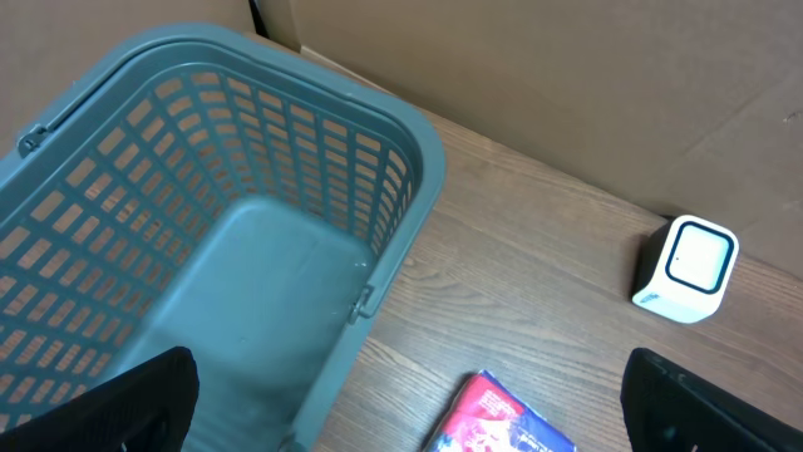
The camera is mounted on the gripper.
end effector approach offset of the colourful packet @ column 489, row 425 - 23 cm.
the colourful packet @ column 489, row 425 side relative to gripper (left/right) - Right.
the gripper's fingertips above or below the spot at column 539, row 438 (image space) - Above.
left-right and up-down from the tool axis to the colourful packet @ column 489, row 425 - Right by 10 cm; down by 32 cm.
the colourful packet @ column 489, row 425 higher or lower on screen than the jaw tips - Lower.
